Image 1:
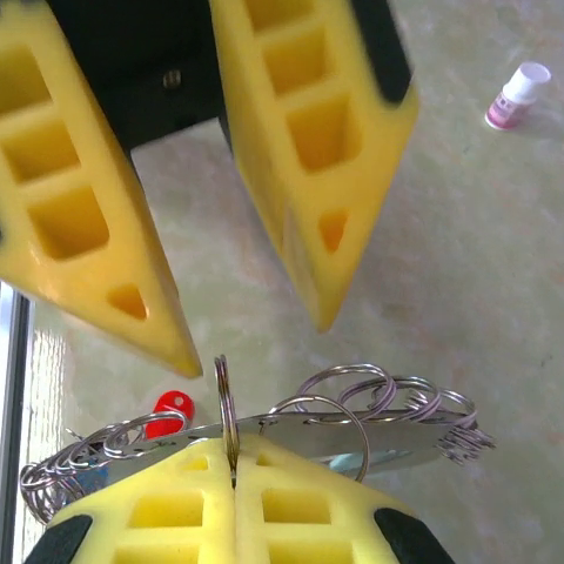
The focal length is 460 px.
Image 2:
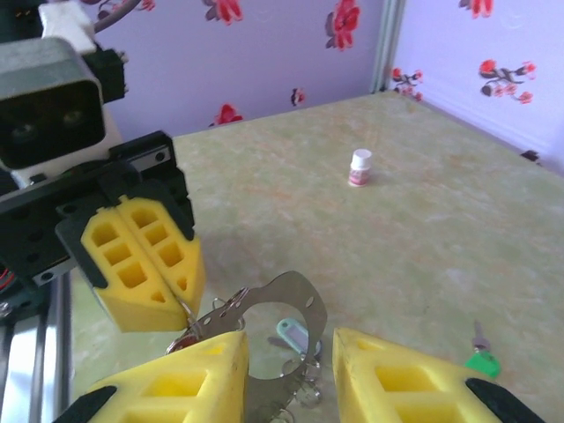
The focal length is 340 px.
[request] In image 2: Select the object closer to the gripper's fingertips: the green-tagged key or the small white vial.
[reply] the green-tagged key
